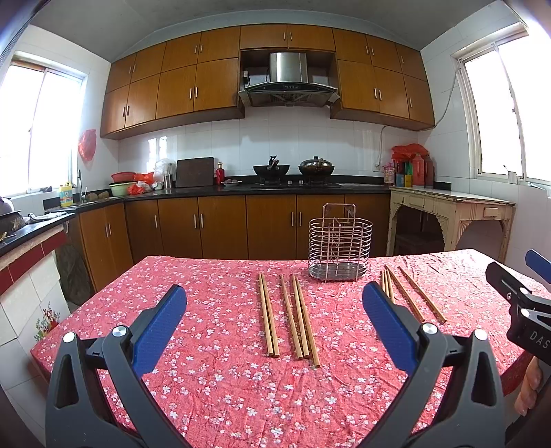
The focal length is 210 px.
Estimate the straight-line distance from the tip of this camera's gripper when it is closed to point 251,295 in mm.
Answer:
318

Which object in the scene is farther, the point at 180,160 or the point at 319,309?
the point at 180,160

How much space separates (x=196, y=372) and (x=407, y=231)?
1.896 meters

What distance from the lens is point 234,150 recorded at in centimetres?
207.2

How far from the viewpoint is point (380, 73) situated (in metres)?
1.521

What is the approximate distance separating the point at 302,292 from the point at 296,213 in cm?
121.4

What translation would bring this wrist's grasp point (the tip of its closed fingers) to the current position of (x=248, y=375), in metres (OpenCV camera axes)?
(-0.033, 0.159, 0.090)

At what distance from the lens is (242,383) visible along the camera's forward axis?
0.207 metres

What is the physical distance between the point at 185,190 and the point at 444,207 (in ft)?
6.597

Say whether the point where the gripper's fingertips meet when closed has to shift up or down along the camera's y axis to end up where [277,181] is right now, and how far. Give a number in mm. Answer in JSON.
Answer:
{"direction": "up", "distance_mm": 408}

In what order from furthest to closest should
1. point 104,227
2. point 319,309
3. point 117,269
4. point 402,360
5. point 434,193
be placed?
point 117,269
point 104,227
point 434,193
point 319,309
point 402,360

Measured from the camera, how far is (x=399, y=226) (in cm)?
158.8

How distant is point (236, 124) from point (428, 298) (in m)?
2.176

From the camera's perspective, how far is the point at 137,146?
2.042m

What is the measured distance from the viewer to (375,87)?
156.1 centimetres

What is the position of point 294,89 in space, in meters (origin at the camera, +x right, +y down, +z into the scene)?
(0.162, -1.131, 1.525)

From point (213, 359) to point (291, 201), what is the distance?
1417 mm

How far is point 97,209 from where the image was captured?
122.6 cm

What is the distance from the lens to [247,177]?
210.9cm

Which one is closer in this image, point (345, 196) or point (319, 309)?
point (319, 309)

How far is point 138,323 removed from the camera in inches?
2.84

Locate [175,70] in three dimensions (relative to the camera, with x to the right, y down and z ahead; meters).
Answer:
(-0.977, -1.508, 1.509)

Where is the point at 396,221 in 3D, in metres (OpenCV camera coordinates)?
(0.989, -0.020, 1.535)

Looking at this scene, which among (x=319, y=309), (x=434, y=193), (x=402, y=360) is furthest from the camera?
(x=434, y=193)

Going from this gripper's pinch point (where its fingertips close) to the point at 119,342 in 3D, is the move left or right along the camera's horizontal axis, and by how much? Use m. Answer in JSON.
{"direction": "left", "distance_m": 0.059}

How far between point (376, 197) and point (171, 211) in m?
1.686

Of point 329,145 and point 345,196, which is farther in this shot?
point 329,145
